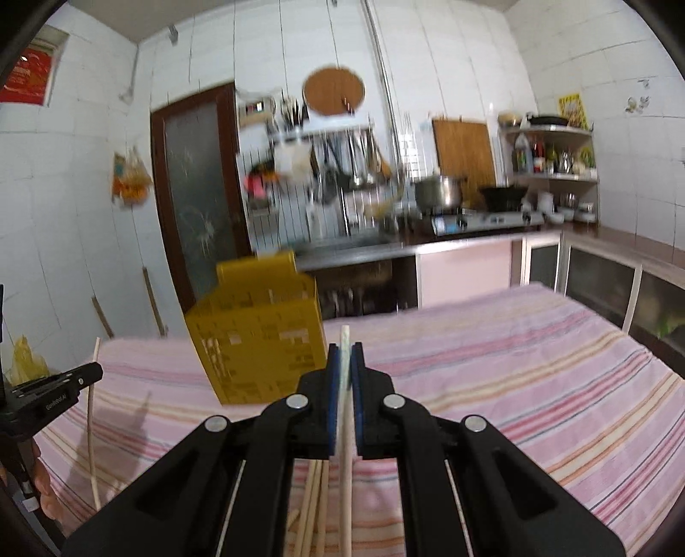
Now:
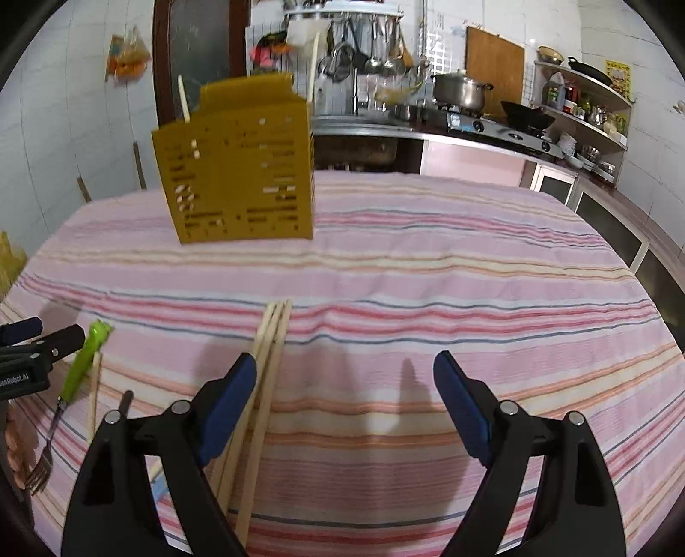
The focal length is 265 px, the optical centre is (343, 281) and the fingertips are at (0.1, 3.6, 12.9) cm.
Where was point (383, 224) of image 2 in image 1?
[390, 373]
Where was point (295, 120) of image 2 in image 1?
[306, 313]
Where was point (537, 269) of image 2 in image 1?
[524, 379]
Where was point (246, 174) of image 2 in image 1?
[272, 357]
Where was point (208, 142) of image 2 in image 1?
[237, 332]
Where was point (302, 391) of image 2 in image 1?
[344, 517]
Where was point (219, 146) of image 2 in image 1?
[247, 335]
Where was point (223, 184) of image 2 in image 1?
[254, 364]
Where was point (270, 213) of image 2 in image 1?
[296, 384]
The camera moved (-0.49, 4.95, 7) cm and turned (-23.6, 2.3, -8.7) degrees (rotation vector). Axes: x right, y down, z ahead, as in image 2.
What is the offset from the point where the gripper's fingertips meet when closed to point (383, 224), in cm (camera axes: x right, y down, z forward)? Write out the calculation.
In image 1: (390, 373)
Lens distortion: too large to triangulate
Estimated depth ≈ 27.4 cm
Right of the camera ≈ 4.3 cm
Down from the camera ≈ -6.1 cm
From the fingertips = (right, down, depth) − fingertips = (4.3, -6.1, 27.4) − (0.1, 3.6, 12.9) = (4.2, -9.7, 14.5) cm
Would closing now pinch that exact spot? no
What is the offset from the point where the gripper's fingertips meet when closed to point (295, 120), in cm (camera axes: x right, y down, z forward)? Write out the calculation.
In image 1: (306, 313)
Lens distortion: too large to triangulate
Estimated depth ≈ 18.5 cm
Right of the camera ≈ -3.9 cm
Down from the camera ≈ -13.2 cm
From the fingertips = (right, down, depth) − fingertips = (-3.9, -13.2, 18.5) − (0.1, 3.6, 12.9) = (-4.0, -16.8, 5.6) cm
Would closing now pinch that exact spot? no
